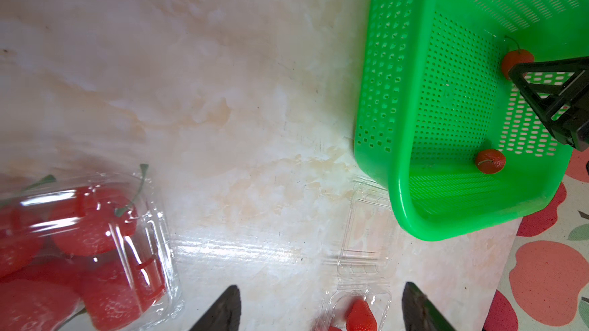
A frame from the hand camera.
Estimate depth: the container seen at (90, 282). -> Somewhere near 126 mm.
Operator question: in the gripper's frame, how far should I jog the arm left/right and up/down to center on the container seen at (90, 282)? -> It's 128 mm to the left and 23 mm down in the gripper's frame.
